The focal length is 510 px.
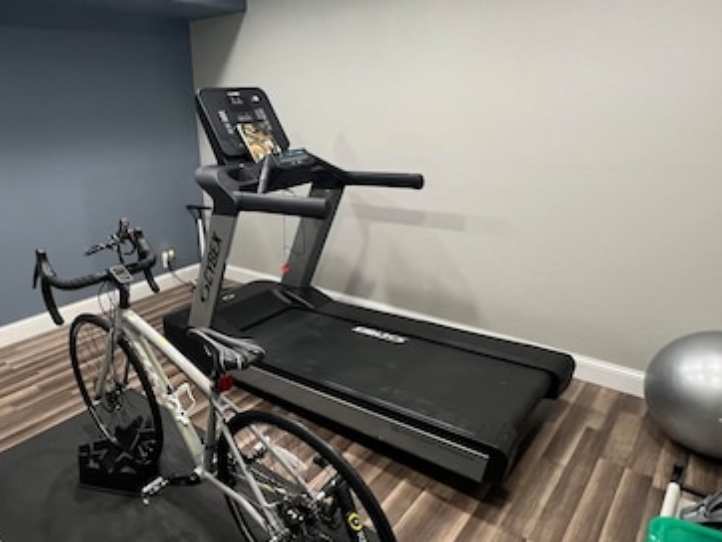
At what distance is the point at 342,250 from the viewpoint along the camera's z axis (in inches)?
147

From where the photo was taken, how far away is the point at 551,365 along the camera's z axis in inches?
104

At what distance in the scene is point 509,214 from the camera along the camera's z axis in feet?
10.0

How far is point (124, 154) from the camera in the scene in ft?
12.3

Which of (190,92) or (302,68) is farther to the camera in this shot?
(190,92)

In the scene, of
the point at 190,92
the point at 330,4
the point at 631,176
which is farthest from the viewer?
the point at 190,92

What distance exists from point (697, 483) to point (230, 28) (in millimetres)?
3905

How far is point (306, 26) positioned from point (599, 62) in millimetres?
1821

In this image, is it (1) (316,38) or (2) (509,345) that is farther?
(1) (316,38)

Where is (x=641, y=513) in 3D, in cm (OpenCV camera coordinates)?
(102, 91, 211)

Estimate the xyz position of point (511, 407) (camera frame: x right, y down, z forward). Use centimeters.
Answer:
(60, 58, 228)

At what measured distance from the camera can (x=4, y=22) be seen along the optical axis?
9.44 ft

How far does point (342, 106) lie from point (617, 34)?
1.56m

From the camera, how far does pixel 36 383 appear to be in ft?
8.99

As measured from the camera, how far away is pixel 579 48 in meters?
2.69

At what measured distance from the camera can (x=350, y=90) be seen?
3399 mm

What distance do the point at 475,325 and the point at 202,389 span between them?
2146mm

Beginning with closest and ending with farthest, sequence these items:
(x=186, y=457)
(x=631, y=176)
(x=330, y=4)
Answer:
1. (x=186, y=457)
2. (x=631, y=176)
3. (x=330, y=4)

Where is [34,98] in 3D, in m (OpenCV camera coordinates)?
(-2.20, -1.16, 3.11)

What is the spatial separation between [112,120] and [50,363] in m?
1.86

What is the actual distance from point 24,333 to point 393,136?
113 inches

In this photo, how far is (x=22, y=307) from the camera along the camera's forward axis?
10.7 ft

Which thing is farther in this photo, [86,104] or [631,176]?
[86,104]
